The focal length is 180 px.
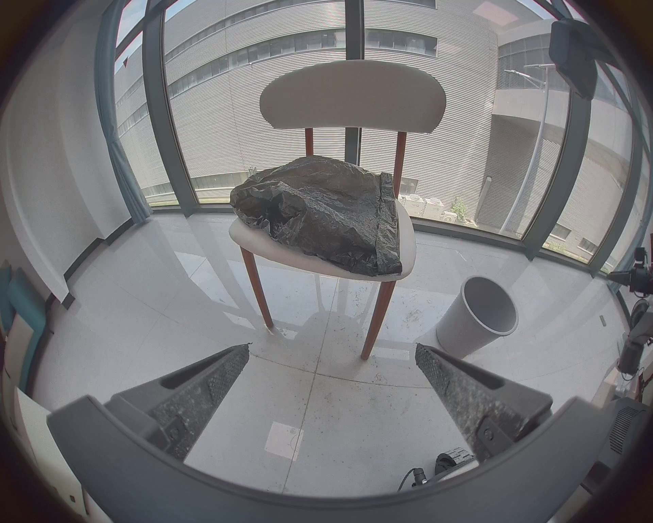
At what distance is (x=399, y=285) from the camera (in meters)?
0.784

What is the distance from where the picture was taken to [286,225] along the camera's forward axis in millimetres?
268

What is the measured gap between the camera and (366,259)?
0.799 ft

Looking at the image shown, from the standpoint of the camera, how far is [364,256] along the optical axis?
9.66 inches

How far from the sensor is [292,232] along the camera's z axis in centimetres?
25.6

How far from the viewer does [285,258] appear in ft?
0.902

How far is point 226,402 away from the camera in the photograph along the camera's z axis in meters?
0.429

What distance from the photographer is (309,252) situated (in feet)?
0.840

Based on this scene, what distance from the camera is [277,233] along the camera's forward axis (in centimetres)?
27.1
